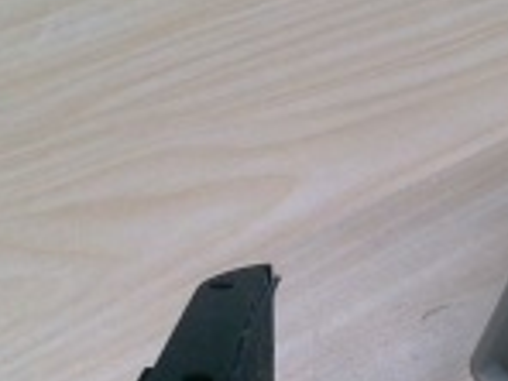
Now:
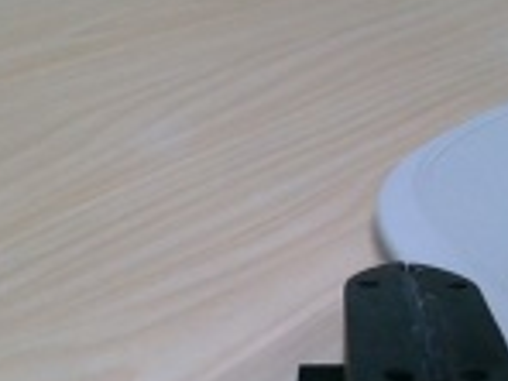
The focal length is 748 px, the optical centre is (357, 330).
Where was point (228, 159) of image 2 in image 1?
out of view
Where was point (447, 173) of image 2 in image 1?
out of view
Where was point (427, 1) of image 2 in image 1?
out of view
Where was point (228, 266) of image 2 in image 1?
[403, 83]
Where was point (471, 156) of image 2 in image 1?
out of view
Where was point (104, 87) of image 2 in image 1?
out of view
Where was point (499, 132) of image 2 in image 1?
out of view
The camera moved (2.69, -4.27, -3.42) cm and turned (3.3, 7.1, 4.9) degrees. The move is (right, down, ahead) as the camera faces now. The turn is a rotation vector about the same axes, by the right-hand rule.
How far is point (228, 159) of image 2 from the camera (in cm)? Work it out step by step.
Same point in image 1: out of view, so can't triangulate
Depth by eye ≈ 32.3 cm
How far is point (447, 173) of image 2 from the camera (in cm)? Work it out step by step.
Same point in image 1: out of view, so can't triangulate
Depth by eye ≈ 15.3 cm
